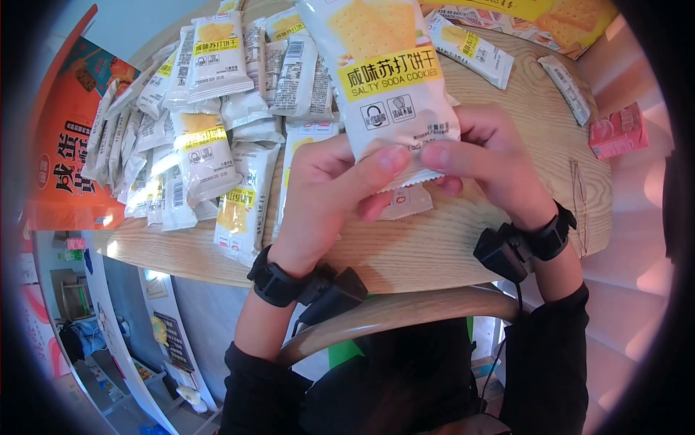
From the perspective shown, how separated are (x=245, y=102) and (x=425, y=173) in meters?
0.181

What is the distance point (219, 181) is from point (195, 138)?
0.052 meters

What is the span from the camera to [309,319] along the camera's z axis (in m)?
0.196

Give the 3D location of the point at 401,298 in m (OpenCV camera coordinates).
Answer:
(0.069, 0.105, 0.237)

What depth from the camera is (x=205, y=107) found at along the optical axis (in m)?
0.177

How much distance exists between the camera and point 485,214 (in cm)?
19.8

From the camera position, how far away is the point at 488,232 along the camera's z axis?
0.174 m

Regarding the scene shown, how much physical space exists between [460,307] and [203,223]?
0.323 m

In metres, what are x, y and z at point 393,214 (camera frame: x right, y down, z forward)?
(0.049, 0.007, 0.205)

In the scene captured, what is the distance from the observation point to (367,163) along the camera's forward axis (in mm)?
113

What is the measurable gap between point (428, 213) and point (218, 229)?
22.2cm

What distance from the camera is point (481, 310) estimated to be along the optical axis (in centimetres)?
20.5

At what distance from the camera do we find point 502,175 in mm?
94

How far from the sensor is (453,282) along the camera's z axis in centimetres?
20.3

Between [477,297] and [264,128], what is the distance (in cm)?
30.8

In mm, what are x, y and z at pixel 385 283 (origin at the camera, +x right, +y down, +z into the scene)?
(45, 76, 213)

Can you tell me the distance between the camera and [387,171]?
111 mm

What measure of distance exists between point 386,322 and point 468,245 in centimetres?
12.0
